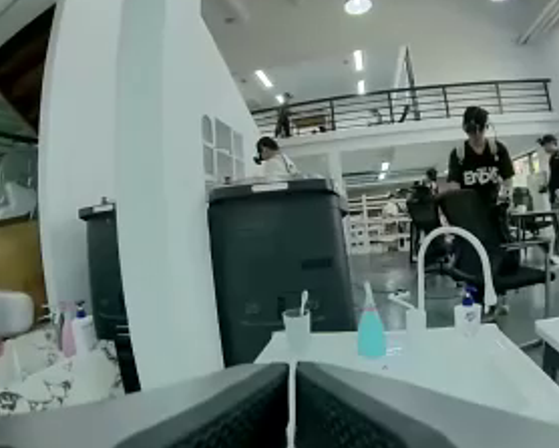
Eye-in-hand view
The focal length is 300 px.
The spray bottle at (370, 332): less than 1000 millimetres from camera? yes
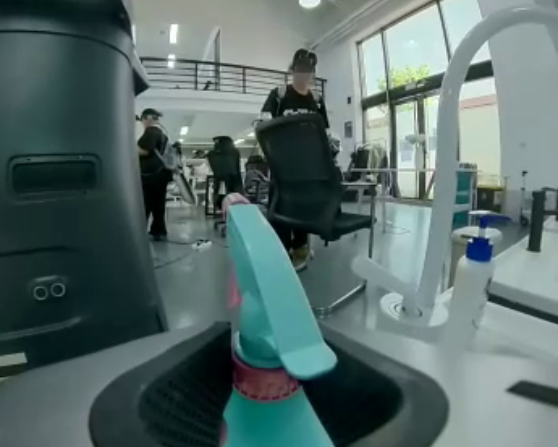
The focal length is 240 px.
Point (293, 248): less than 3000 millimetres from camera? yes
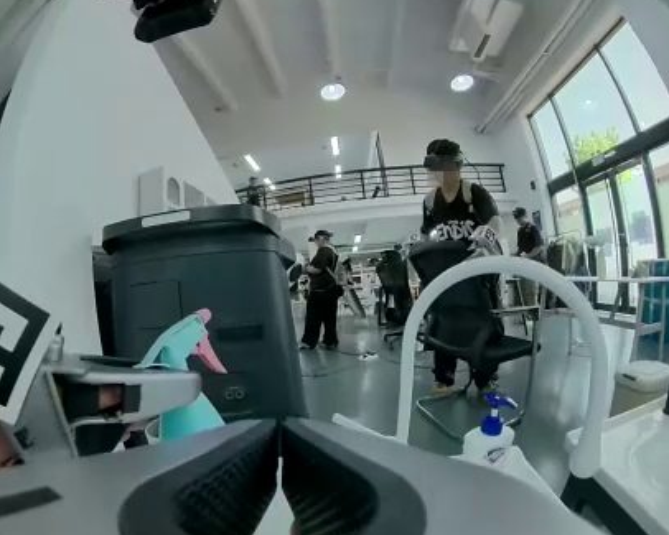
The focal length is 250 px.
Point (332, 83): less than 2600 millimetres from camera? no
